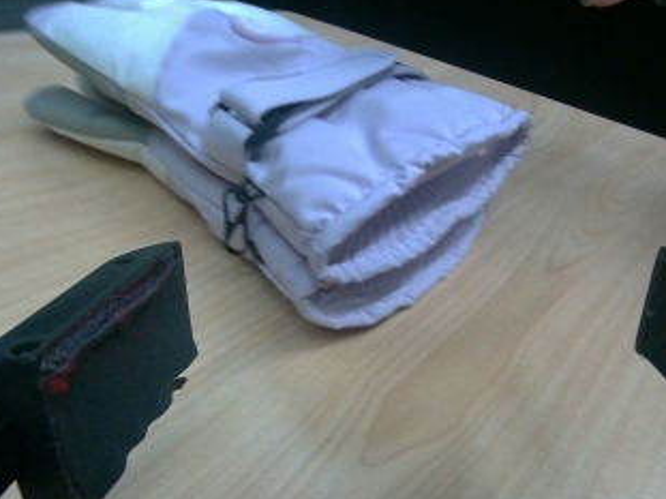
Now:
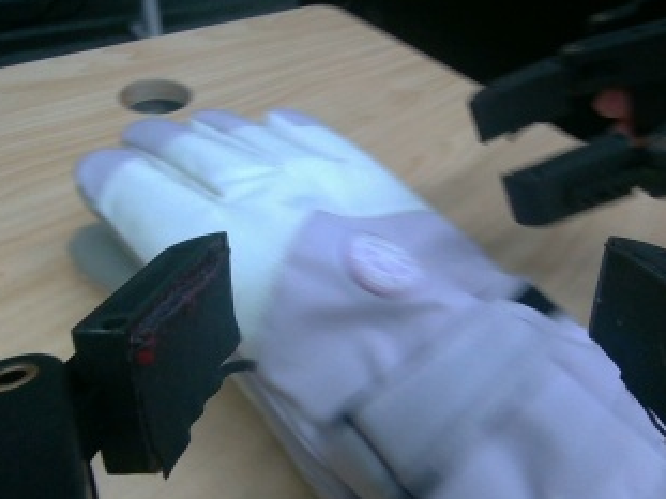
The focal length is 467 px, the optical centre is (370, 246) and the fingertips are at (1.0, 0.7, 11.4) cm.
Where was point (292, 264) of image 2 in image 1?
[186, 29]
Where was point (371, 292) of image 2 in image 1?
[250, 40]
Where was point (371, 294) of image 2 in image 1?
[249, 41]
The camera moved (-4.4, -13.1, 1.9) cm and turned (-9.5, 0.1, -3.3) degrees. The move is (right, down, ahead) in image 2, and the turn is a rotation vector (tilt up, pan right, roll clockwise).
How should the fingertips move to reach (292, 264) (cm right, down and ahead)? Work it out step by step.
Match in image 1: (186, 29)
Lens distortion: small
Without the rotation = (186, 29) rotated by (9.5, -0.1, 3.3) degrees = (183, -86)
Shift in y = -86 - 264 = -350 px
Pixels from centre = -86 - 246 = -332 px
Depth = (focal length · move down - pixels from centre · move ahead) / shift = (467 · (-13.1) - (-332) · 1.9) / (-350) = (-6117.7 - (-630.8)) / (-350) = -5486.9 / (-350) = 15.7 cm
Right of the camera = (x - centre x) · depth / focal length = (292 - 370) · 15.7 / 467 = -2.6 cm
Down from the camera = (y - centre y) · depth / focal length = (264 - 246) · 15.7 / 467 = 0.6 cm
Offset = (right, down, depth) - fingertips = (-2.6, 0.6, 15.7) - (1.0, 0.7, 11.4) = (-3.6, -0.1, 4.3) cm
Between the fingers? no
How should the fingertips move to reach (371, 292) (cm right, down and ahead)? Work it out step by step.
Match in image 1: (250, 40)
Lens distortion: small
Without the rotation = (250, 40) rotated by (9.5, -0.1, 3.3) degrees = (253, -68)
Shift in y = -68 - 292 = -360 px
Pixels from centre = -68 - 246 = -314 px
Depth = (focal length · move down - pixels from centre · move ahead) / shift = (467 · (-13.1) - (-314) · 1.9) / (-360) = (-6117.7 - (-596.6)) / (-360) = -5521.1 / (-360) = 15.3 cm
Right of the camera = (x - centre x) · depth / focal length = (371 - 370) · 15.3 / 467 = 0.0 cm
Down from the camera = (y - centre y) · depth / focal length = (292 - 246) · 15.3 / 467 = 1.5 cm
Offset = (right, down, depth) - fingertips = (0.0, 1.5, 15.3) - (1.0, 0.7, 11.4) = (-1.0, 0.8, 3.9) cm
Between the fingers? no
